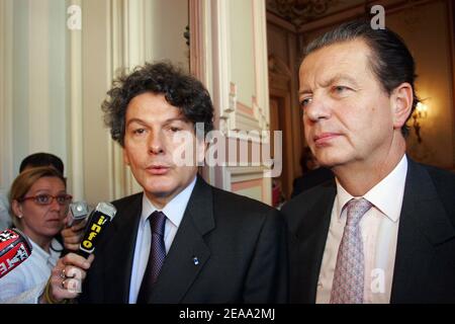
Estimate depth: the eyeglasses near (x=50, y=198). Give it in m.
1.549m
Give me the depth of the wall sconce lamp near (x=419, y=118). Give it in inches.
161.3in
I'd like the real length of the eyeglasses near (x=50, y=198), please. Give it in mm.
152mm
